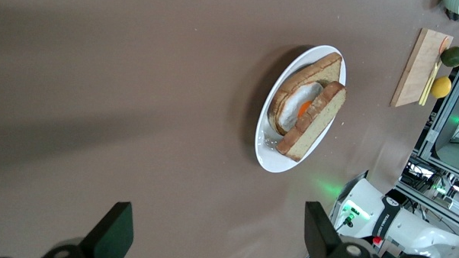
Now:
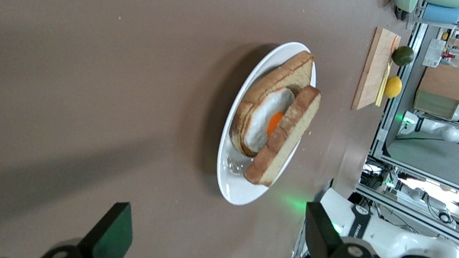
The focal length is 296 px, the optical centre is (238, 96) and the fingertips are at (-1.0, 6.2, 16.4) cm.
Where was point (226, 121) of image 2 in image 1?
[263, 105]
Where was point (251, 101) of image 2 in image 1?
[286, 91]
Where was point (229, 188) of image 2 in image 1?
[263, 157]
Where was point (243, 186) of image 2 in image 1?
[276, 158]
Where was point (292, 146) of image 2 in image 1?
[319, 131]
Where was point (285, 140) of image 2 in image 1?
[310, 123]
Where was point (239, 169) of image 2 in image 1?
[273, 144]
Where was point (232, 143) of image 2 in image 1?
[269, 123]
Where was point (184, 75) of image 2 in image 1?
[235, 68]
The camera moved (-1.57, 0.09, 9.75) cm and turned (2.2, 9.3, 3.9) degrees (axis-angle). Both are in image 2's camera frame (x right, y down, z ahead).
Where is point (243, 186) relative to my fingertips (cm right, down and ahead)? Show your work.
In image 1: (276, 158)
Lens distortion: small
Without the rotation = (276, 158) rotated by (-2.2, -9.3, -3.9) degrees = (232, 168)
Parallax in y = 168 − 186 = -18 px
Pixels from centre = 168 − 96 = 72 px
Depth = (focal length × move down − pixels from centre × move ahead) ÷ parallax = (296 × 0.09 − 72 × 9.75) ÷ (-18) = (26.64 − 702) ÷ (-18) = -675.36 ÷ (-18) = 37.5 cm
Right of the camera = (x − centre x) × depth ÷ focal length = (243 − 238) × 37.5 ÷ 296 = 0.6 cm
Down from the camera = (y − centre y) × depth ÷ focal length = (186 − 96) × 37.5 ÷ 296 = 11.4 cm
From the fingertips = (right, down, depth) − fingertips = (0.6, 11.4, 37.5) − (-1.0, 6.2, 16.4) = (1.6, 5.2, 21.1) cm
Is that point where the fingertips would close? no
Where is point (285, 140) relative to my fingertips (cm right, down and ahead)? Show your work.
In image 1: (310, 123)
Lens distortion: small
Without the rotation = (310, 123) rotated by (-2.2, -9.3, -3.9) degrees = (263, 130)
Parallax in x = 263 − 285 = -22 px
Pixels from centre = 263 − 238 = 25 px
Depth = (focal length × move right − pixels from centre × move ahead) ÷ parallax = (296 × (-1.57) − 25 × 9.75) ÷ (-22) = (-464.72 − 243.75) ÷ (-22) = -708.47 ÷ (-22) = 32.2 cm
Right of the camera = (x − centre x) × depth ÷ focal length = (285 − 238) × 32.2 ÷ 296 = 5.1 cm
Down from the camera = (y − centre y) × depth ÷ focal length = (140 − 96) × 32.2 ÷ 296 = 4.8 cm
From the fingertips = (right, down, depth) − fingertips = (5.1, 4.8, 32.2) − (-1.0, 6.2, 16.4) = (6.1, -1.4, 15.8) cm
Is that point where the fingertips would close? no
